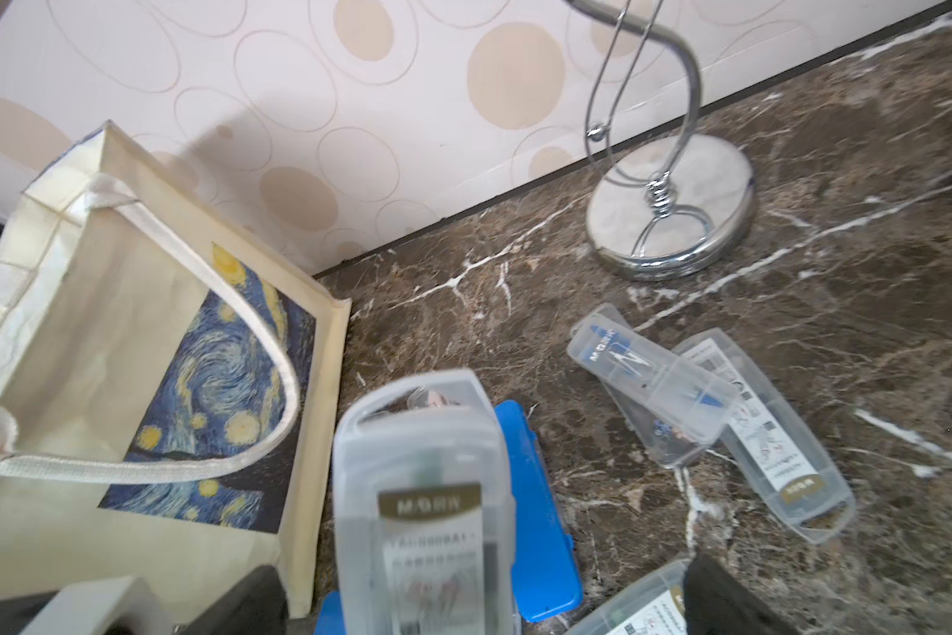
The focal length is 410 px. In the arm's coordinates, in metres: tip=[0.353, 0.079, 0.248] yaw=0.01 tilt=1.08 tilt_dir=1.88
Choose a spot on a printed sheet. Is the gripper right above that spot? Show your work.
Printed sheet: pixel (427, 531)
Going straight down, the gripper lands at: (500, 586)
Offset right in the picture ≈ -0.011 m
Offset up in the picture ≈ 0.010 m
Picture right, in the arm's axes = (cos(yaw), sin(yaw)) = (cos(0.01), sin(0.01)) = (1.000, 0.010)
Picture up, in the arm's axes = (-sin(yaw), cos(yaw)) = (-0.010, 1.000)
Move = offset right * picture right + offset up * picture up = -0.011 * (1.000, 0.010) + 0.010 * (-0.010, 1.000) = (-0.011, 0.010) m
New position = tip + move = (0.353, 0.079) + (-0.011, 0.010) = (0.342, 0.089) m
Length of the move = sqrt((-0.011)^2 + 0.010^2) = 0.015 m
Lined up (within 0.02 m)? 0.015 < 0.02, so yes
